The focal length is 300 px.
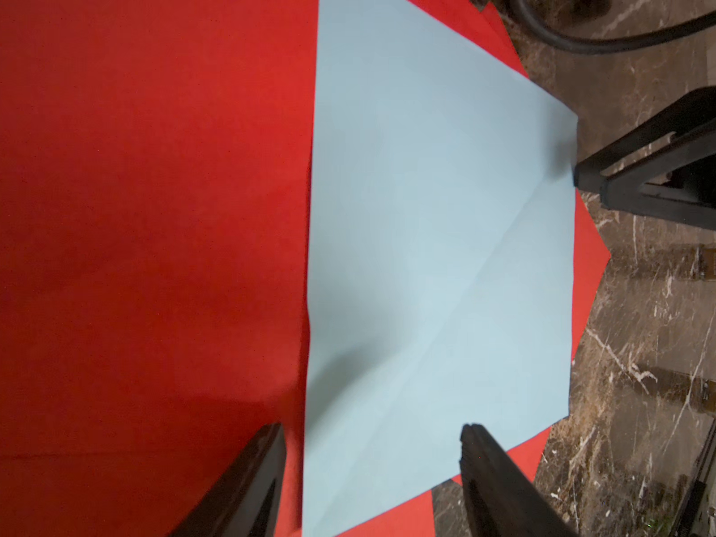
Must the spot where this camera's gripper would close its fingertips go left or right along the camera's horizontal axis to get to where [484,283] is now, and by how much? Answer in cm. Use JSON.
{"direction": "right", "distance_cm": 5.9}

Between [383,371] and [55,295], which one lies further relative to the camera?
[383,371]

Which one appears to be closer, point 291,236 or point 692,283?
point 291,236

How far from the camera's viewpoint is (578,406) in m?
0.205

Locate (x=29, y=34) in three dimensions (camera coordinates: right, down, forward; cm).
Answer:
(-7.2, -4.8, 6.9)

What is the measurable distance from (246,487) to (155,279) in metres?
0.053

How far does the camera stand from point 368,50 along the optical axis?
11.2 cm

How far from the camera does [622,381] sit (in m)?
0.245

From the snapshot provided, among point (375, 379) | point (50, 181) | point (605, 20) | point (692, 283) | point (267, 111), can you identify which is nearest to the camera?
point (50, 181)

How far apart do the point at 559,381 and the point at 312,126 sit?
0.204m

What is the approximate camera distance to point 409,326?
0.406 feet

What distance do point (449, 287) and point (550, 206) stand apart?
9.7 cm

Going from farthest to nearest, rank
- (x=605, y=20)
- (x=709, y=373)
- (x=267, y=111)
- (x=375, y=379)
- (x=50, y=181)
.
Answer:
(x=709, y=373), (x=605, y=20), (x=375, y=379), (x=267, y=111), (x=50, y=181)

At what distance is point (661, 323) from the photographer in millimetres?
294

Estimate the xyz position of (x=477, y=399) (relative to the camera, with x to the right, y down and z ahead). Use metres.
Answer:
(0.060, 0.061, 0.147)

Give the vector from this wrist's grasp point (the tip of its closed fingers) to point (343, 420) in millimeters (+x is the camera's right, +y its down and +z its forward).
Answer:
(-9, 1, 15)

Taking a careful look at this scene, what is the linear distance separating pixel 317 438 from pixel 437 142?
0.120m

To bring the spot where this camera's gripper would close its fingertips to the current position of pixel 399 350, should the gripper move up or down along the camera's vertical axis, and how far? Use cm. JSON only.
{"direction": "up", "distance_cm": 1.9}

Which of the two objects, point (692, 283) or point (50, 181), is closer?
point (50, 181)

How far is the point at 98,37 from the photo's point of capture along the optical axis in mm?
75

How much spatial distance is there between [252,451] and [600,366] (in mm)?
258

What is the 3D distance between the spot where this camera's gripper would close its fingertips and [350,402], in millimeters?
18

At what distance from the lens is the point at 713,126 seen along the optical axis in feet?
0.427

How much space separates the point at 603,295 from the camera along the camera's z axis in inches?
8.79

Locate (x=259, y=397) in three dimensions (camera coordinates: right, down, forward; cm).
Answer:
(-3.0, 3.8, 9.5)

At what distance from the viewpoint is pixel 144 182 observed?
8.0 centimetres

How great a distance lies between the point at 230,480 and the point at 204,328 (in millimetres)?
37
